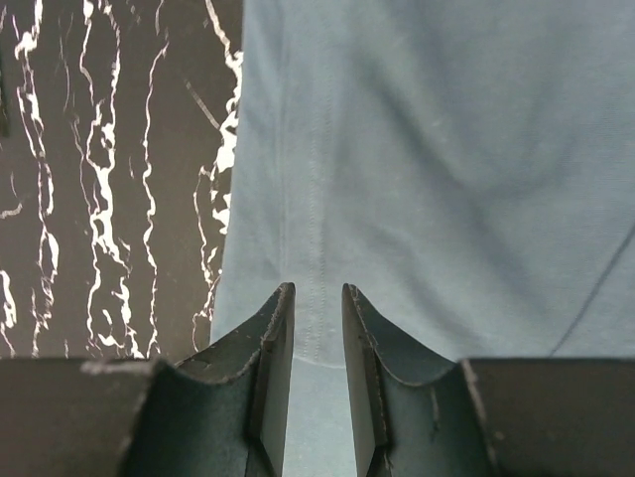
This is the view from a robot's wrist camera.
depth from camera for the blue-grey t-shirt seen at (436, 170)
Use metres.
0.181 metres
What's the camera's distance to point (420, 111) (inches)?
7.0 inches
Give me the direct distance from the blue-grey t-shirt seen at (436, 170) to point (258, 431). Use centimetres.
14.5 centimetres
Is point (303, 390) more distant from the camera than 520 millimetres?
No
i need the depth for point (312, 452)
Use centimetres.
23.6 centimetres
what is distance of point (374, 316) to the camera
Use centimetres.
10.9 centimetres
